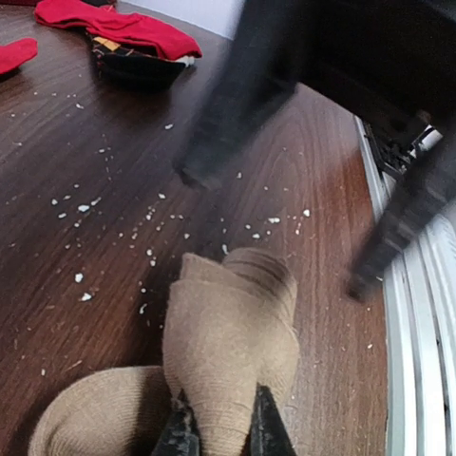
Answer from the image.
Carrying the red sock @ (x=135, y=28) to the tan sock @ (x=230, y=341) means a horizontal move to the right in the frame.
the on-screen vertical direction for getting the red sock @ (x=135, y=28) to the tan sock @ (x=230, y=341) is down
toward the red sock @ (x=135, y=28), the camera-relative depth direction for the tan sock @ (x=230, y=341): farther
